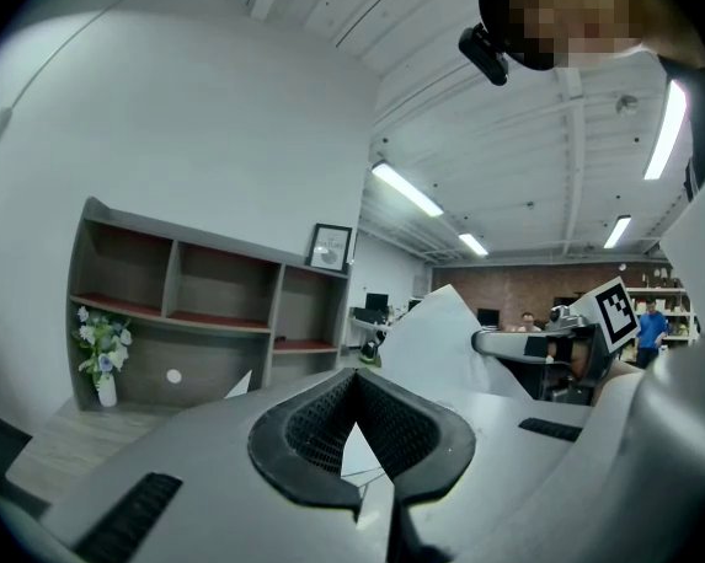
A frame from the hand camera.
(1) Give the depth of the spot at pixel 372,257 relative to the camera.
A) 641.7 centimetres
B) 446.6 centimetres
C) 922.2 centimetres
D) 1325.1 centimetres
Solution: B
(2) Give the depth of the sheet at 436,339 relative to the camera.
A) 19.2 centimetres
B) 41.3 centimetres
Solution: A
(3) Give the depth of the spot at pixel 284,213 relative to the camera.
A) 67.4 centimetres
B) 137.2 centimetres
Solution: A
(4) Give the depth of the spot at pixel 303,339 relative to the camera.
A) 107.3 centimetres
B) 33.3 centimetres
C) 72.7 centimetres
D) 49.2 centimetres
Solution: C
